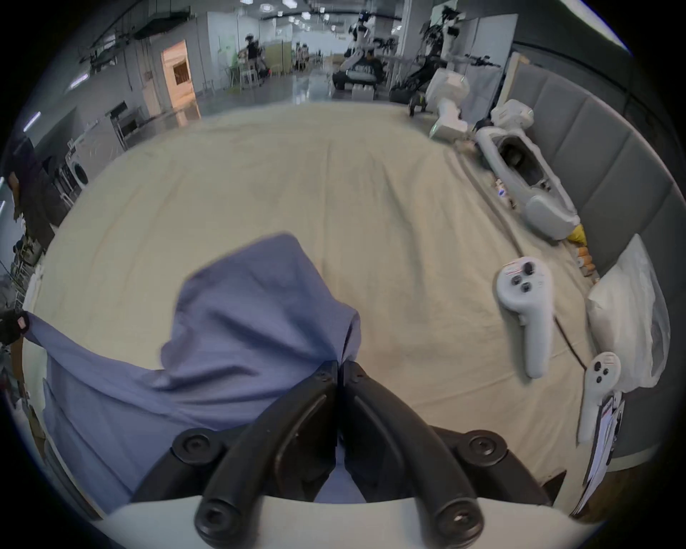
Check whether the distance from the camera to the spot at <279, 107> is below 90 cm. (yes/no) Yes
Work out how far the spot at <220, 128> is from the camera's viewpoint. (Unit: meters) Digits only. 0.384
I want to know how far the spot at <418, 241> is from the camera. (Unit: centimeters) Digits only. 20.6
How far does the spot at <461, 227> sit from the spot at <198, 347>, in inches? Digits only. 12.2
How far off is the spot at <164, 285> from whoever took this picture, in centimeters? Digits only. 16.4
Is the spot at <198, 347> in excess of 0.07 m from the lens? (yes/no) Yes
